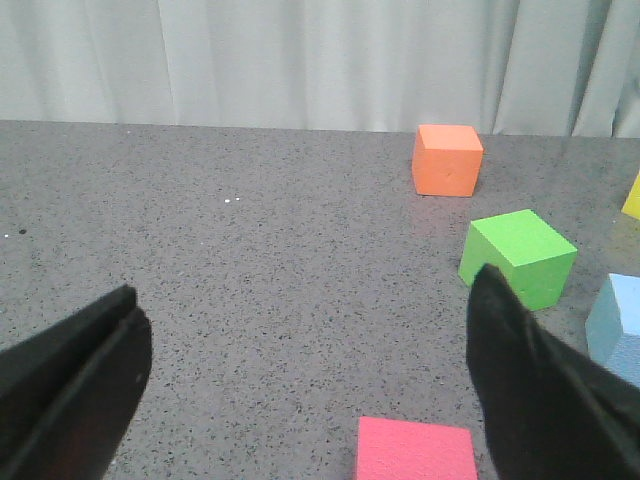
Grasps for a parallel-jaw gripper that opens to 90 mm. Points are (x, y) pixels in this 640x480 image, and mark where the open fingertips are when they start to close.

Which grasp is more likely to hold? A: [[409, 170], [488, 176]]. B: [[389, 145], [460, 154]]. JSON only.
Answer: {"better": "A", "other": "finger_hits_object"}

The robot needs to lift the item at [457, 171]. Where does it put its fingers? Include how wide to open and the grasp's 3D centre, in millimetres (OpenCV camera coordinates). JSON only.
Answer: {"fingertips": [[410, 163], [482, 168]], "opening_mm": 79, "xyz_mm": [141, -59, 555]}

